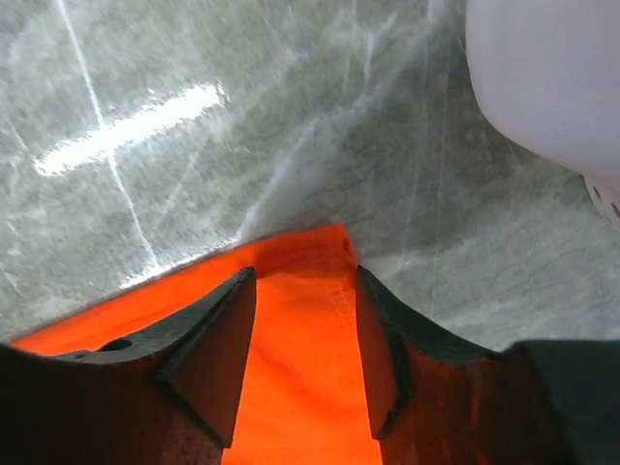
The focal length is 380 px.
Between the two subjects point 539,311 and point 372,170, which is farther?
point 539,311

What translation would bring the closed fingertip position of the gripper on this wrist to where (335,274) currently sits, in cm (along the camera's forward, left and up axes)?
(1.3, -1.3, 0.0)

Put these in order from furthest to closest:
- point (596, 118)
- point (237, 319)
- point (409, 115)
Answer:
1. point (409, 115)
2. point (237, 319)
3. point (596, 118)

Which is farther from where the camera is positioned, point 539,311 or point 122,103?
point 539,311

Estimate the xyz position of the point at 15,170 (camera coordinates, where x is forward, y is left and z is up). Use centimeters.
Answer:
(14.3, 11.5, 2.3)

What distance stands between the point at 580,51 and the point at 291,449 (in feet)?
0.709

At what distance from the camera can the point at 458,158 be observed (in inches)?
5.70

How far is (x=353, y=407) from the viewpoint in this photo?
0.642 ft

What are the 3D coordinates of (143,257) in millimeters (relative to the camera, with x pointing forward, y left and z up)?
(159, 73, -11)

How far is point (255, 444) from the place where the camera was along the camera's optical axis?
0.206 m

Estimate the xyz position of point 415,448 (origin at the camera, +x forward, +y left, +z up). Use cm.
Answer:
(6.7, -1.7, -3.8)

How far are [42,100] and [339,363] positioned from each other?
162 millimetres

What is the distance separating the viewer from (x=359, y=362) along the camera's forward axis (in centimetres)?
18.4

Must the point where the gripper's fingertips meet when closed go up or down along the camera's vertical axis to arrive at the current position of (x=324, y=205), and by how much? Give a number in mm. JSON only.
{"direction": "up", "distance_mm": 28}

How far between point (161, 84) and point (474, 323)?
0.542 feet

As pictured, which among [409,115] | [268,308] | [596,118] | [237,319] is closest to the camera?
[596,118]

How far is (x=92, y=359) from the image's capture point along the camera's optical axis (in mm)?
62

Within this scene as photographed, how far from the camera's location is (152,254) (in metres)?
0.159

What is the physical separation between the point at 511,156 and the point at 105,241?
0.542 feet

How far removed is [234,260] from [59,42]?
3.81 inches

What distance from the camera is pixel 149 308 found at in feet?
0.547

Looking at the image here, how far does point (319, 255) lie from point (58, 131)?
0.352 feet

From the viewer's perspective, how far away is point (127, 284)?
16.5 cm

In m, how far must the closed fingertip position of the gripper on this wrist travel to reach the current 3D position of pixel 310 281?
0.014

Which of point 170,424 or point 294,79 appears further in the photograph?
point 294,79

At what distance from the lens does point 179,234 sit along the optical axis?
0.510ft

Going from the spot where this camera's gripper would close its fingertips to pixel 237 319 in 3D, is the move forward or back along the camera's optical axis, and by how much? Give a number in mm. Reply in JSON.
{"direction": "back", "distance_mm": 33}
